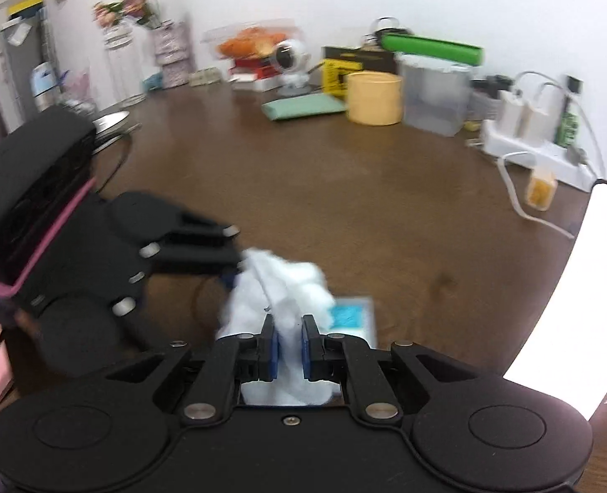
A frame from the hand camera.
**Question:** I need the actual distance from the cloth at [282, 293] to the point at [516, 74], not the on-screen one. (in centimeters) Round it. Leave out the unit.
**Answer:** 61

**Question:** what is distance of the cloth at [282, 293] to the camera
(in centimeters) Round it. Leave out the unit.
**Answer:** 14

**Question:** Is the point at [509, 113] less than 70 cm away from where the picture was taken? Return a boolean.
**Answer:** true

